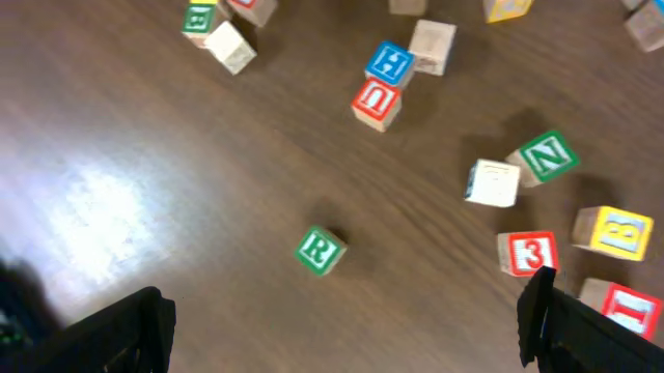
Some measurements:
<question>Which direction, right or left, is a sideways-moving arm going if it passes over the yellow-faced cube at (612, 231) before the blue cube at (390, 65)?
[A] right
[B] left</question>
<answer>B</answer>
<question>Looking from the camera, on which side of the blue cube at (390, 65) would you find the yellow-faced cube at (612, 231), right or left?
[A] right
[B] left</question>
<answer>A</answer>
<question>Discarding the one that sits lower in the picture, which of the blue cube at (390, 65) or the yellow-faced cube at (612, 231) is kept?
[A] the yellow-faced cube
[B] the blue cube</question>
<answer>B</answer>
